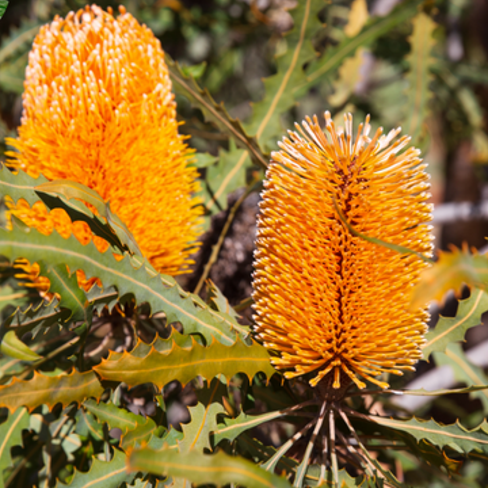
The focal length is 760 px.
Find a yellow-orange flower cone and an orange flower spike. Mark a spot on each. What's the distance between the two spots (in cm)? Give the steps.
Yellow-orange flower cone: pixel (107, 133), depth ≈ 33.8 cm
Orange flower spike: pixel (338, 267), depth ≈ 32.0 cm
Offset across the image ≈ 11.6 cm
Depth offset = 33.8 - 32.0 = 1.8 cm
Distance = sqrt(offset across the image^2 + depth offset^2) = sqrt(11.6^2 + 1.8^2) = 11.7 cm
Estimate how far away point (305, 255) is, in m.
0.320
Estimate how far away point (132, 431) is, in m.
0.312
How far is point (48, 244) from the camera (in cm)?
29.8
